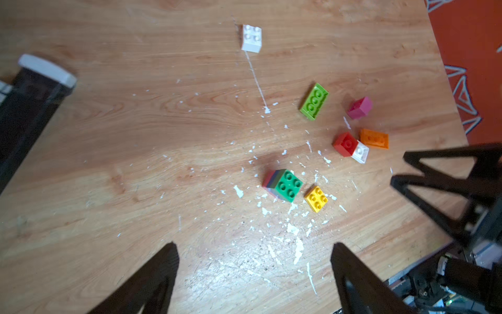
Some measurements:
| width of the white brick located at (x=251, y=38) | 3.3 centimeters. |
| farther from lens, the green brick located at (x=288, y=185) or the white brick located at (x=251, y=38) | The white brick. |
